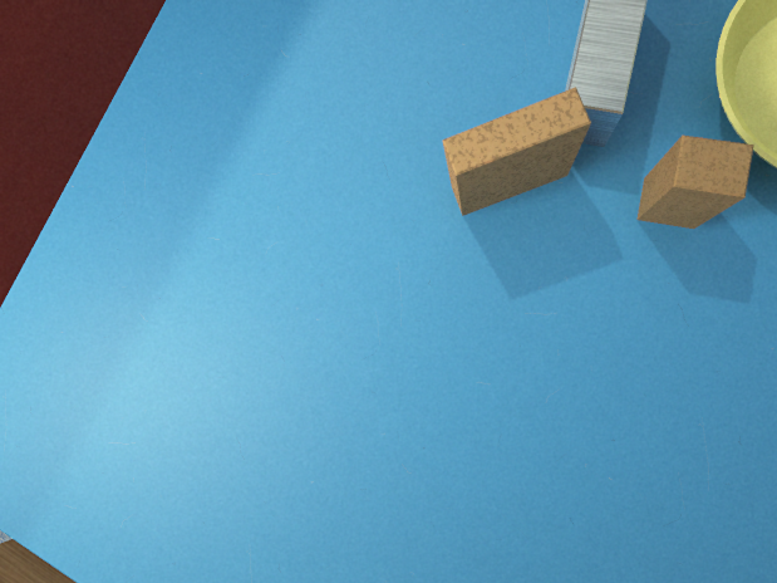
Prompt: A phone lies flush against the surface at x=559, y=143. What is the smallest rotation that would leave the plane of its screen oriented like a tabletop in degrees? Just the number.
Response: 90

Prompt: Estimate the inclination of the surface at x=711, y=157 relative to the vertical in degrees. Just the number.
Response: 90

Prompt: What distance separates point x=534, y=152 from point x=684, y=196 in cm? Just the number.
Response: 6.7

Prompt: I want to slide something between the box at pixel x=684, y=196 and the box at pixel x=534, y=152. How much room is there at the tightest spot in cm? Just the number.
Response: 3.8

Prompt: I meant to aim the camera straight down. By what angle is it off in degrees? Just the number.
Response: 11

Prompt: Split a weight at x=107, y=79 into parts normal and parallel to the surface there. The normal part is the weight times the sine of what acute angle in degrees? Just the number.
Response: 0

